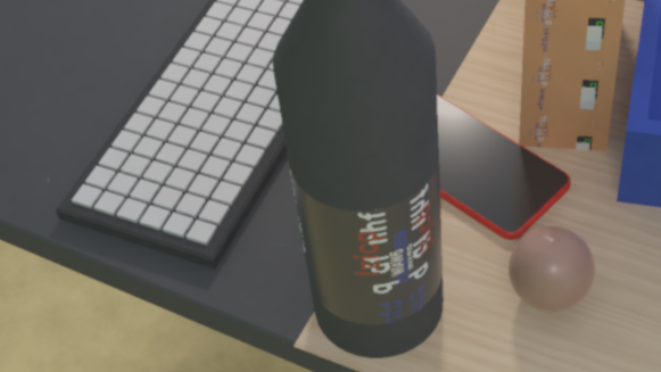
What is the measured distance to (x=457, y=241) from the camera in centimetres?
87.8

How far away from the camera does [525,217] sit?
87.6cm

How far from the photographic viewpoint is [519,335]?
824mm

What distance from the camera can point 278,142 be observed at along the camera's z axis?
935 millimetres

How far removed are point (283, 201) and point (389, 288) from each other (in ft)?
0.58

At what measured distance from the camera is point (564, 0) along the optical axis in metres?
0.81

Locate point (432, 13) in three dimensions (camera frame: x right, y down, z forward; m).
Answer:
(0.084, -0.143, 1.032)

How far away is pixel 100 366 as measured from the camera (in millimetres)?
1869

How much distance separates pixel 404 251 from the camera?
741 mm

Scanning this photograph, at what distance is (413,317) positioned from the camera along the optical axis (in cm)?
79.8

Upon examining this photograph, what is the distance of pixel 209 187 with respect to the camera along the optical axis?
90.9 cm

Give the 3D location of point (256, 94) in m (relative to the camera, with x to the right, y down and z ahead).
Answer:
(-0.057, -0.070, 0.965)

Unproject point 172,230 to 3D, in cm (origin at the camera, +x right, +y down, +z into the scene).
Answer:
(-11.2, 3.1, 88.6)
